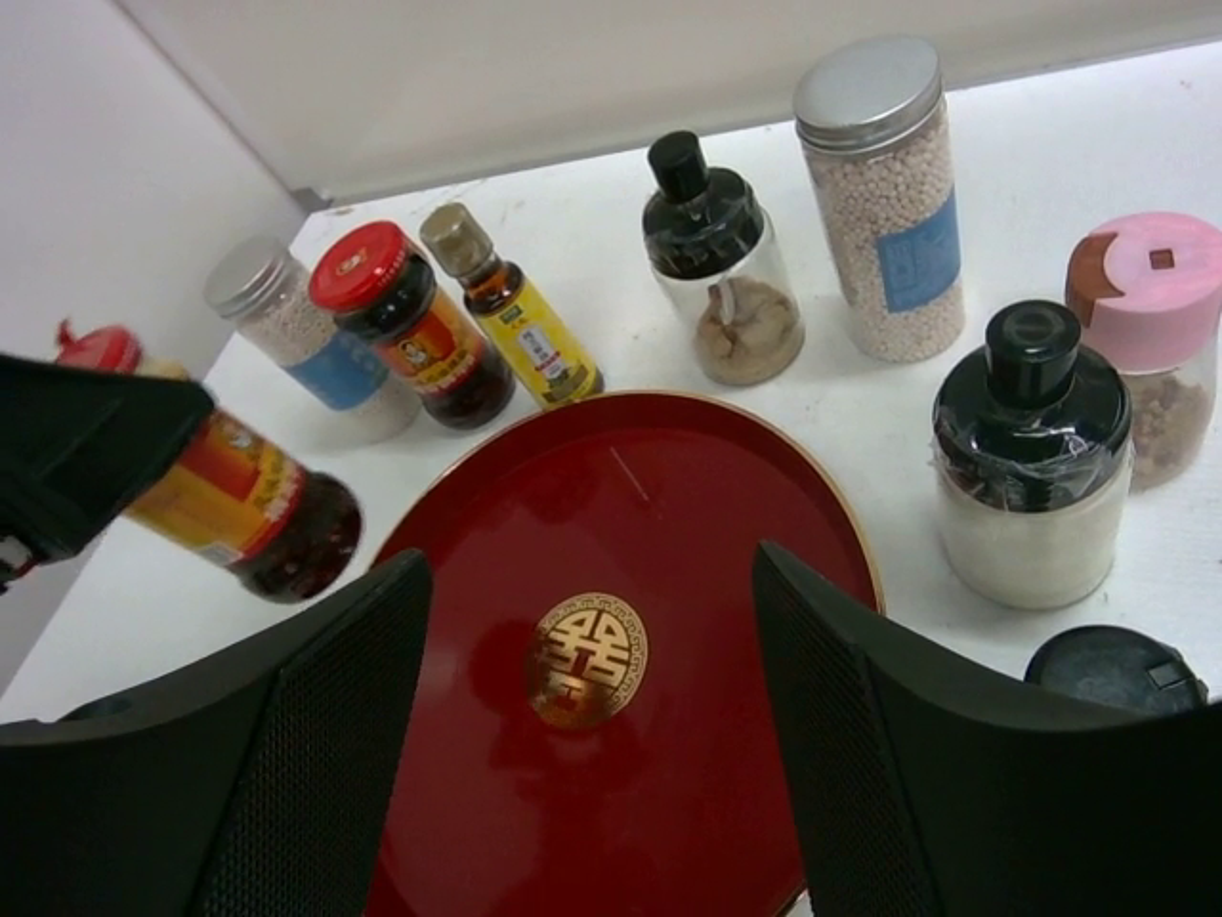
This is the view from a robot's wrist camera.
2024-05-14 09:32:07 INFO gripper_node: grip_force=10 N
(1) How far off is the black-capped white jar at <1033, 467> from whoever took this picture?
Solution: about 9.1 inches
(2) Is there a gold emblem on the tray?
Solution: Yes, there is.
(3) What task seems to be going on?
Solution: Moving a jar with a gripper
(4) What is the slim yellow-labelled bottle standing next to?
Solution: It is standing next to a dark sauce jar with a red lid.
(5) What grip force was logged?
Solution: The logged grip force was 10 N.
